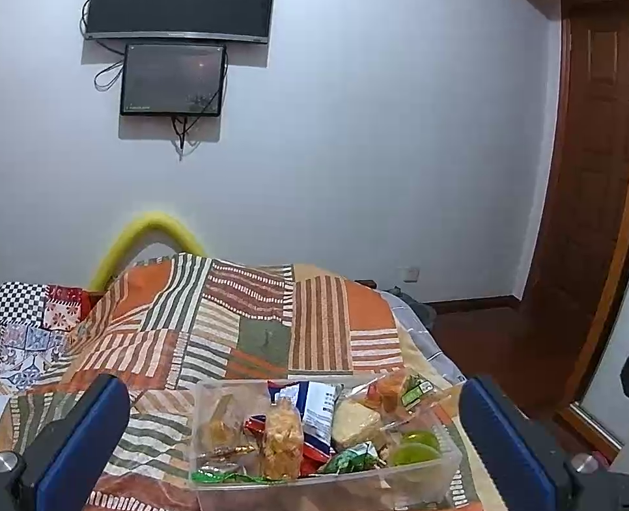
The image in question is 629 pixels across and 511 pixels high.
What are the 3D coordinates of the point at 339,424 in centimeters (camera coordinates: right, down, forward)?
(2.8, 18.1, 40.1)

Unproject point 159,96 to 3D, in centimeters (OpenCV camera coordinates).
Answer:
(-57.1, -59.8, 133.3)

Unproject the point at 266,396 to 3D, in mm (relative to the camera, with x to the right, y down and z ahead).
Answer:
(-54, 161, 437)

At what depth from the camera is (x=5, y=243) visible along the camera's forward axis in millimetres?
1342

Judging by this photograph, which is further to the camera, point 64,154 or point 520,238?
point 520,238

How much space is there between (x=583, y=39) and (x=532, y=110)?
57.9 centimetres

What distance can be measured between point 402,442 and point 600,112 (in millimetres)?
2157

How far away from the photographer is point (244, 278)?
882mm

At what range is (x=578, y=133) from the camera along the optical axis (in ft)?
5.943

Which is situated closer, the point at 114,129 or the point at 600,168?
the point at 114,129

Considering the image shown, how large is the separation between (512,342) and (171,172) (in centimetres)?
196.8

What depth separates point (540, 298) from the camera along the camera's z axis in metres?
2.132

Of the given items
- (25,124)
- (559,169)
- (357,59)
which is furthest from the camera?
(559,169)

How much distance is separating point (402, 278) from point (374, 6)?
1.353m

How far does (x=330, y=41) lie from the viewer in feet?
5.044

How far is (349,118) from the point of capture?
1681mm

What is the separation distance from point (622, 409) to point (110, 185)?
2.144 m

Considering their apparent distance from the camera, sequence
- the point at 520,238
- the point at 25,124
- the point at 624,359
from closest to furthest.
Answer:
1. the point at 624,359
2. the point at 25,124
3. the point at 520,238

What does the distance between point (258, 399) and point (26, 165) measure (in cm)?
149.0

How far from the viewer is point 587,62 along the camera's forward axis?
5.469ft

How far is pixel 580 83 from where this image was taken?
1.747m

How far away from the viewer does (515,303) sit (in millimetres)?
2336

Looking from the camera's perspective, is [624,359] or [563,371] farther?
[563,371]
